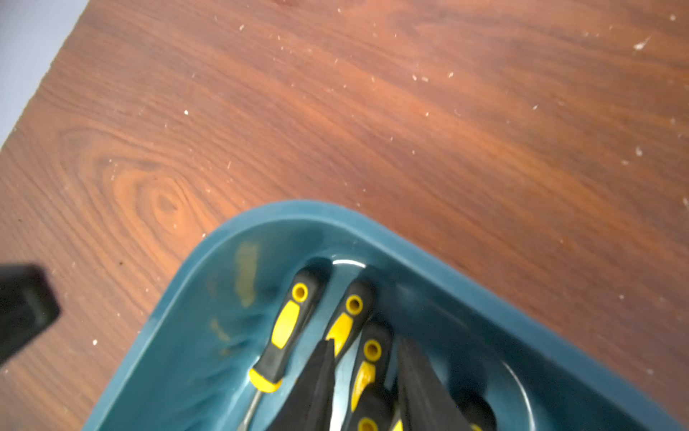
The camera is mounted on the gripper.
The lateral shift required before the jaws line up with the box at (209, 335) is 6 cm to the left.
